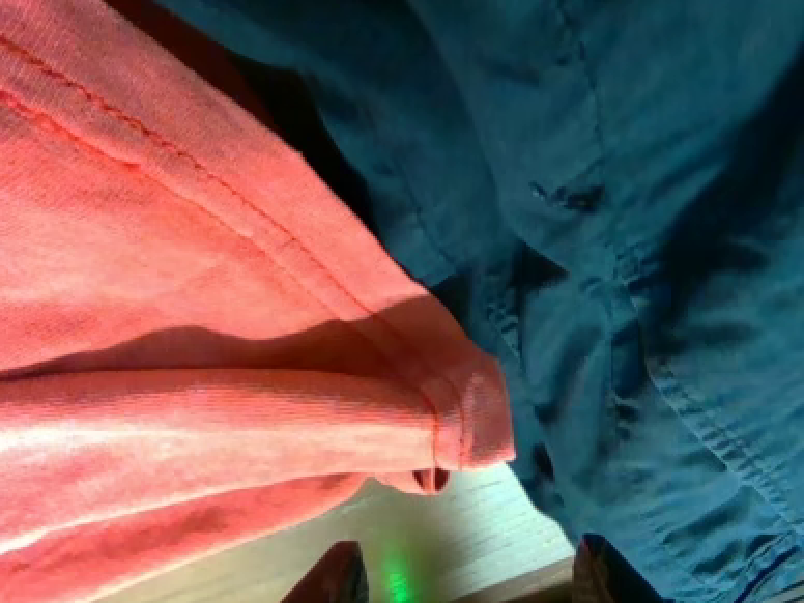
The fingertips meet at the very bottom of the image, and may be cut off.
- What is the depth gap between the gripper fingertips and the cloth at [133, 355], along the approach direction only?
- Approximately 5.8 centimetres
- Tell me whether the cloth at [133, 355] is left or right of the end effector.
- Left
